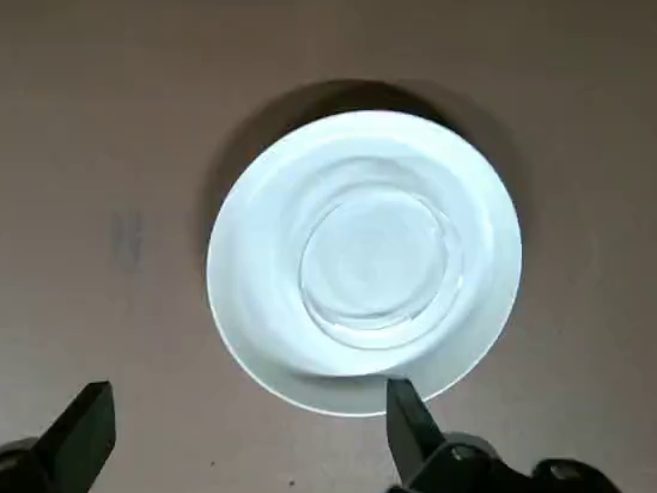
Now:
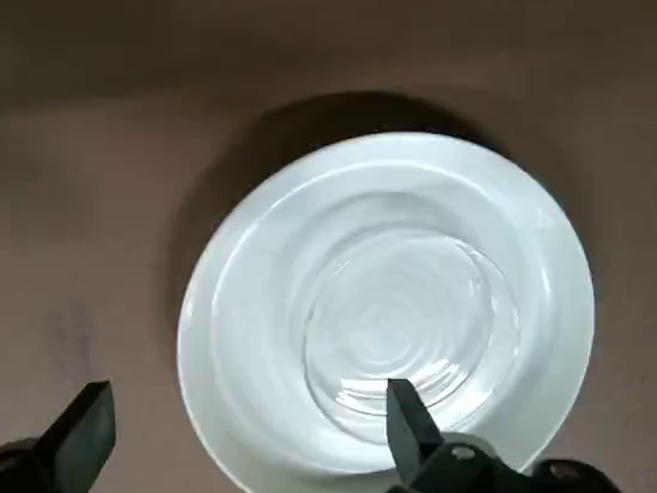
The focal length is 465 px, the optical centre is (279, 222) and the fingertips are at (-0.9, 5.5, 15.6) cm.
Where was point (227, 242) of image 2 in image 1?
[251, 183]
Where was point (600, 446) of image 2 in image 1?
[518, 366]
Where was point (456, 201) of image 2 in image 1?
[425, 169]
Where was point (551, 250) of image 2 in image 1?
[494, 213]
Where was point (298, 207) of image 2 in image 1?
[305, 162]
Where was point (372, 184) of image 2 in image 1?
[362, 150]
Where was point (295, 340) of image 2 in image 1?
[294, 264]
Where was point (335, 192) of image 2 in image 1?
[333, 153]
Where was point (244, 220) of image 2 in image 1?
[265, 168]
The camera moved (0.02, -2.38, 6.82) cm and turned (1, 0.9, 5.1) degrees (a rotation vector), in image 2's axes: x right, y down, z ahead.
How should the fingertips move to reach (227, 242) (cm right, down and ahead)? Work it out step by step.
In image 1: (251, 183)
Lens distortion: small
Corrected for the turn = (251, 183) rotated by (-1, -0.9, -5.1) degrees = (241, 194)
Shift in y = 194 - 242 = -48 px
Pixels from centre = 194 - 222 = -28 px
Depth = (focal length * move down - pixels from centre * move ahead) / shift = (465 * (-2.38) - (-28) * 6.82) / (-48) = (-1106.7 - (-190.96)) / (-48) = -915.74 / (-48) = 19.1 cm
Right of the camera = (x - centre x) * depth / focal length = (227 - 279) * 19.1 / 465 = -2.1 cm
Down from the camera = (y - centre y) * depth / focal length = (242 - 222) * 19.1 / 465 = 0.8 cm
From the fingertips = (right, down, depth) - fingertips = (-2.1, 0.8, 19.1) - (-0.9, 5.5, 15.6) = (-1.2, -4.7, 3.5) cm
Between the fingers? no
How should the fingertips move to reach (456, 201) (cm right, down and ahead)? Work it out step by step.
In image 1: (425, 169)
Lens distortion: small
Corrected for the turn = (425, 169) rotated by (-1, -0.9, -5.1) degrees = (412, 165)
Shift in x = 412 - 456 = -44 px
Pixels from centre = 412 - 279 = 133 px
Depth = (focal length * move right - pixels from centre * move ahead) / shift = (465 * 0.02 - 133 * 6.82) / (-44) = (9.3 - 907.06) / (-44) = -897.76 / (-44) = 20.4 cm
Right of the camera = (x - centre x) * depth / focal length = (456 - 279) * 20.4 / 465 = 7.8 cm
Down from the camera = (y - centre y) * depth / focal length = (201 - 222) * 20.4 / 465 = -0.9 cm
From the fingertips = (right, down, depth) - fingertips = (7.8, -0.9, 20.4) - (-0.9, 5.5, 15.6) = (8.7, -6.4, 4.8) cm
Between the fingers? no
